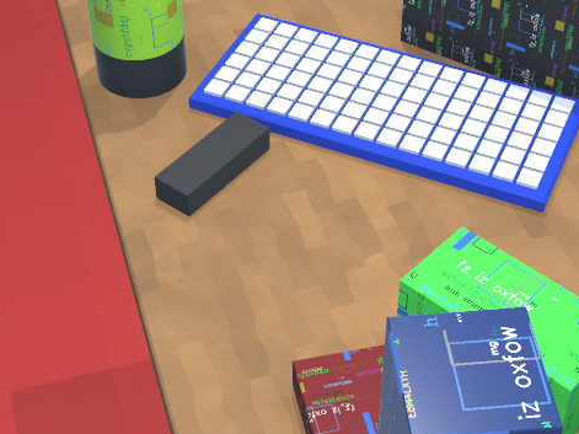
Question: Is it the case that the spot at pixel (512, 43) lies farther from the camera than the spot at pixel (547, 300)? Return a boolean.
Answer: true

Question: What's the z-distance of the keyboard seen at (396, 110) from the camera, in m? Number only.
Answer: 0.972

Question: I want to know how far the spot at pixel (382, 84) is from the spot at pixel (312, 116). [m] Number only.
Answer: 0.071

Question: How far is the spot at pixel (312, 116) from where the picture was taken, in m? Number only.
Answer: 0.971

